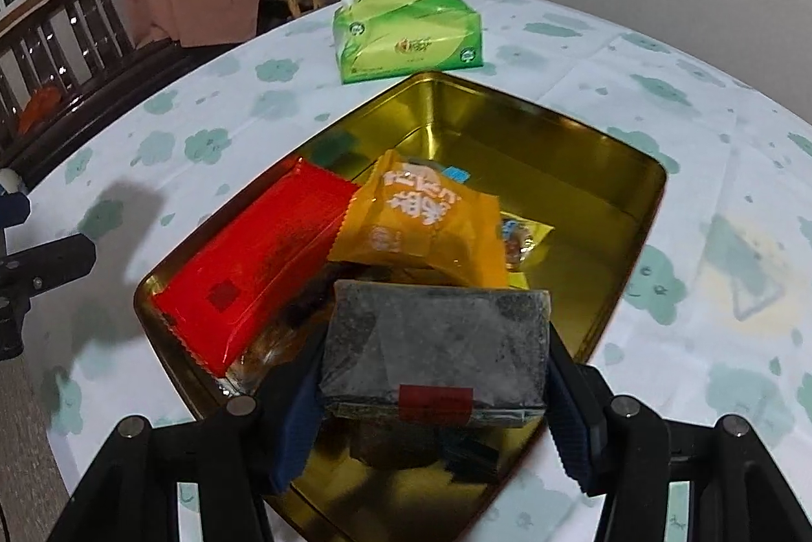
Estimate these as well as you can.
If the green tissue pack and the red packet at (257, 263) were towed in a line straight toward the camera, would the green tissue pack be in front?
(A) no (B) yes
A
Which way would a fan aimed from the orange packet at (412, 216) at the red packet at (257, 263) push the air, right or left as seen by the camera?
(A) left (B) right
A
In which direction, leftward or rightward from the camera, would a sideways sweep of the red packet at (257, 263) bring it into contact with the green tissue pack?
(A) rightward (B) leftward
A
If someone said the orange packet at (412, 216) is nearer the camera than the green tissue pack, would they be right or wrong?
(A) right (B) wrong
A
